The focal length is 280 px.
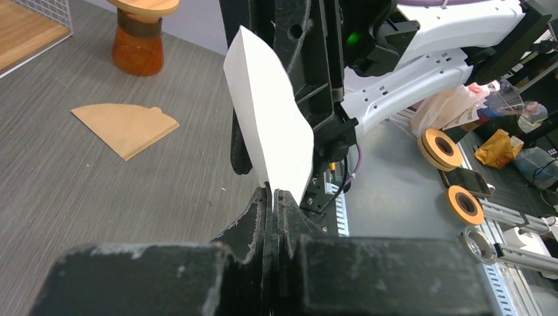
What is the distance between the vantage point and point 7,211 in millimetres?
328

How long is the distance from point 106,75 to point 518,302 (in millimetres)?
907

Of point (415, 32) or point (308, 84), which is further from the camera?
point (415, 32)

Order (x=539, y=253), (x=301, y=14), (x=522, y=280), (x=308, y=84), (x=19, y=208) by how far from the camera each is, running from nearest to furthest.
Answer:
(x=301, y=14) < (x=308, y=84) < (x=19, y=208) < (x=522, y=280) < (x=539, y=253)

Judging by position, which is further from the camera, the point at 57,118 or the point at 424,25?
the point at 57,118

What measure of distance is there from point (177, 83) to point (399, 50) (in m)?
0.413

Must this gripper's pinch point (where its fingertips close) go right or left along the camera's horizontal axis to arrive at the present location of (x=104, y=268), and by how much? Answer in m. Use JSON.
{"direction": "left", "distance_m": 0.016}

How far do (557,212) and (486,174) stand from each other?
3.101ft

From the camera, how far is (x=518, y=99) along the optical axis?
0.701 m

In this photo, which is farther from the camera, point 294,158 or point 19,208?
point 19,208

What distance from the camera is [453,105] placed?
0.713 metres

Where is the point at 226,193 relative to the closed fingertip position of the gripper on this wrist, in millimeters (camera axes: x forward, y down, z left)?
(311, 38, 81)

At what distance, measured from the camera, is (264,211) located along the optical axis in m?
0.112

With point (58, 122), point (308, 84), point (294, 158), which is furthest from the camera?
point (58, 122)

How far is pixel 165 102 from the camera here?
516mm

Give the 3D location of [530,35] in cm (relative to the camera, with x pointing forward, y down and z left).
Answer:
(36.8, -16.1, -32.8)

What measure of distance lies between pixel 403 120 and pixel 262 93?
80.8 centimetres

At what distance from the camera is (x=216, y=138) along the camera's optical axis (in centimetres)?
51.6

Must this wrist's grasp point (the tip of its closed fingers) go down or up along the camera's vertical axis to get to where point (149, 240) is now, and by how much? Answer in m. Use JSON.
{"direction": "down", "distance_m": 0.090}

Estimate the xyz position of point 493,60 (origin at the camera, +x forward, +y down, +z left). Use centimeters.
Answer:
(39.9, -13.9, -30.5)

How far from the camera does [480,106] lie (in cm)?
68.7

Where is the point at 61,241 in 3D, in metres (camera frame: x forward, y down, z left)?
(0.332, 0.098, 0.257)

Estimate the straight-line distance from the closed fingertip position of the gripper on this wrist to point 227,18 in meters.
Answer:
0.113

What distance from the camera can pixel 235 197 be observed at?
46.2 centimetres

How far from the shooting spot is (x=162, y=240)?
0.380 metres

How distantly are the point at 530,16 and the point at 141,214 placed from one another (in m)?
0.564

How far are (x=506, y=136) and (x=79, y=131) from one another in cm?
320.9
